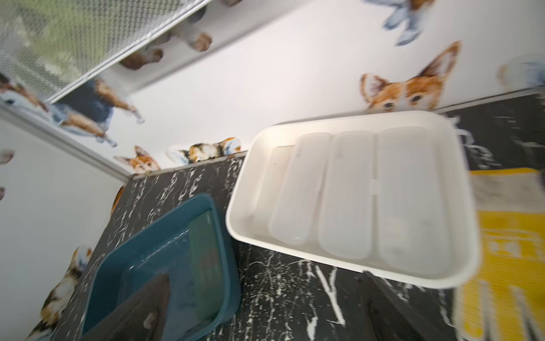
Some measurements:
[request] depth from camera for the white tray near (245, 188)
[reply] 406mm
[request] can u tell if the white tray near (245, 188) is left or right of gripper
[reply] left
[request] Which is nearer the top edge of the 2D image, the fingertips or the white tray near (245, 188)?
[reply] the white tray near (245, 188)
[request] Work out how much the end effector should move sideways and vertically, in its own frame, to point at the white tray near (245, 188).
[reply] left 44mm / down 122mm
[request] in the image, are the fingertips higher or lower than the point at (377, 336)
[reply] higher
